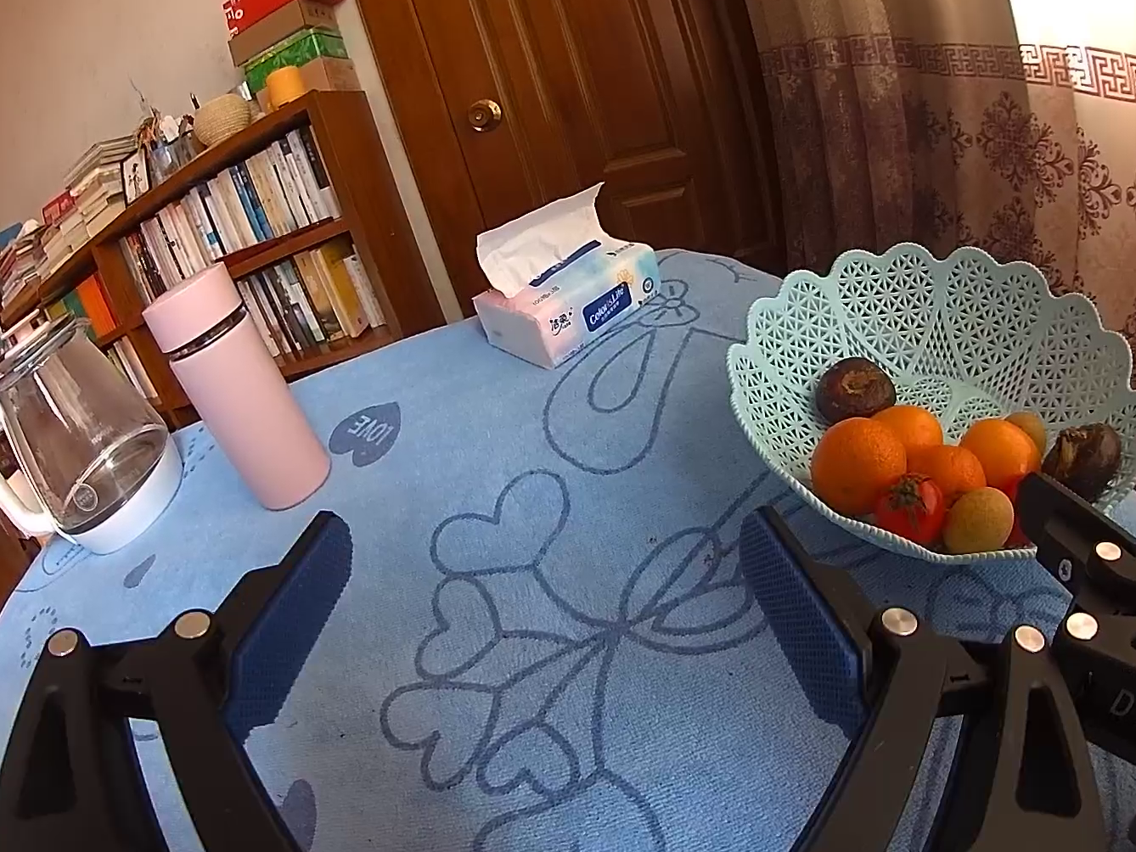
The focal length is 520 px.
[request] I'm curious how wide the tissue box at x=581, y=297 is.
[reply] around 2.5 inches
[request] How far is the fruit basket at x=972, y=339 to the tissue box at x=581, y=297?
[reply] around 10.6 inches
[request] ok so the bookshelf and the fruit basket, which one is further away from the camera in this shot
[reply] the bookshelf
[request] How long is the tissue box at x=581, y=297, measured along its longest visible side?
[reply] around 5.9 inches
